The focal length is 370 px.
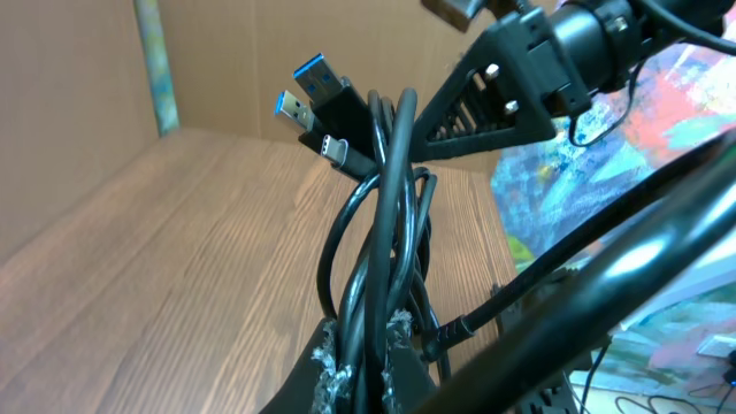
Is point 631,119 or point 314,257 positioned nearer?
point 314,257

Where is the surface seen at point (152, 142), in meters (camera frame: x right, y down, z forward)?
(-0.512, -0.155, 0.876)

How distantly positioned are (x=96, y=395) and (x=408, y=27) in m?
0.783

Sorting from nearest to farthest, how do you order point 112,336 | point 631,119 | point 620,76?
point 620,76, point 112,336, point 631,119

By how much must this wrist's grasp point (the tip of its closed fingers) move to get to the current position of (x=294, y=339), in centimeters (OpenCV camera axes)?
(-10.0, 14.6, 41.2)

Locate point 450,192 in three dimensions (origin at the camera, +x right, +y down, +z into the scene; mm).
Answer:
(187, -34, 862)

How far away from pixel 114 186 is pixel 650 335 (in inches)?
63.81

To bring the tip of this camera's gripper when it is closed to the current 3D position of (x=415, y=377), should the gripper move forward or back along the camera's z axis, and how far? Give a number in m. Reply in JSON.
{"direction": "back", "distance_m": 0.030}

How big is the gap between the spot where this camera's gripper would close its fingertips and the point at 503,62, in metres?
0.159

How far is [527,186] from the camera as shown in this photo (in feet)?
3.218

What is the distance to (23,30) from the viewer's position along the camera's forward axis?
53.1cm

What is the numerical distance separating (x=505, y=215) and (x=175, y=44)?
3.054 feet

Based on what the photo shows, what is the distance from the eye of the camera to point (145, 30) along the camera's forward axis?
792mm

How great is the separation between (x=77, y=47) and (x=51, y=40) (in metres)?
0.048

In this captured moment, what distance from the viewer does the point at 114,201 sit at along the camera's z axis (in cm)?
69.4

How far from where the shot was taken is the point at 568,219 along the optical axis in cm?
101.5

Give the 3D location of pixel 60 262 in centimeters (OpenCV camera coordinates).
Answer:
(-47.2, 8.4, 56.5)

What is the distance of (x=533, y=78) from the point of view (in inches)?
7.42

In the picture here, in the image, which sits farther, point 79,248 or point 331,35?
point 331,35

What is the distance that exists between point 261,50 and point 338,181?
0.334m

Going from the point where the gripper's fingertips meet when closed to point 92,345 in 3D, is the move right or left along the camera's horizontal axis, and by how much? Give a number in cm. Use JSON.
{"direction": "left", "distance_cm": 34.8}

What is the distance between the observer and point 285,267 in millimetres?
614

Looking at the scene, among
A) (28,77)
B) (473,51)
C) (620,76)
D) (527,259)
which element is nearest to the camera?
(473,51)

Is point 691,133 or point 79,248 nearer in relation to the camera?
point 79,248

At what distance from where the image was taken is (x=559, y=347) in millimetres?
53

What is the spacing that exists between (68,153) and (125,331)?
1.181 ft

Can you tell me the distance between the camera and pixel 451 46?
2.557 feet
